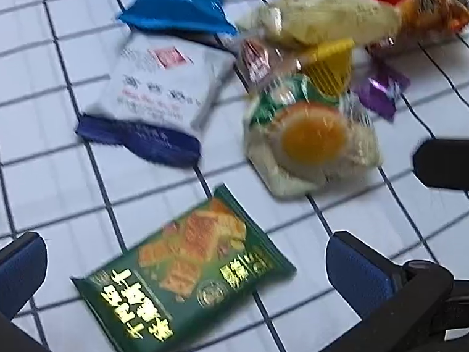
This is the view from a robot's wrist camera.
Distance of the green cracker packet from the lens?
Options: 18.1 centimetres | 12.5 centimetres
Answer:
18.1 centimetres
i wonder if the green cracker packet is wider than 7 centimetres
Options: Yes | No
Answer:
No
